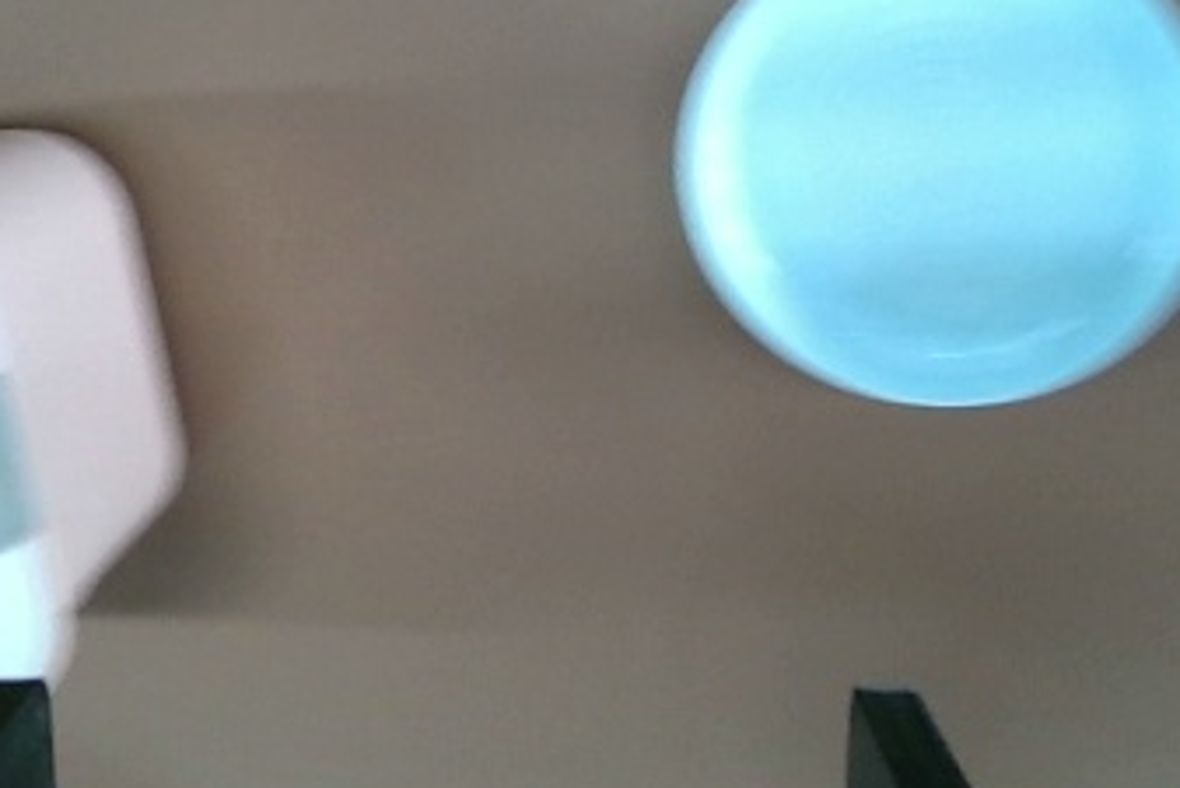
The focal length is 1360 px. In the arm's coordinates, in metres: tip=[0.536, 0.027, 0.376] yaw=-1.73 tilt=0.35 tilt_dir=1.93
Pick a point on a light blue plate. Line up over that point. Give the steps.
Light blue plate: at (954, 131)
Going straight down, the gripper lands at: (822, 109)
Error right in the image ≈ 0.049 m
Error up in the image ≈ -0.006 m
Image right, in the arm's axes = (cos(yaw), sin(yaw)) = (cos(-1.73), sin(-1.73)) = (-0.159, -0.987)
Image up, in the arm's axes = (-sin(yaw), cos(yaw)) = (0.987, -0.159)
Move = error right × image right + error up × image up = 0.049 × (-0.159, -0.987) + (-0.006) × (0.987, -0.159) = (-0.014, -0.047) m
Target = tip + move = (0.536, 0.027) + (-0.014, -0.047) = (0.522, -0.020) m
Distance to move = √((-0.014)² + (-0.047)²) = 0.049 m
Already lined up (within 0.02 m)? 0.049 ≥ 0.02, so no
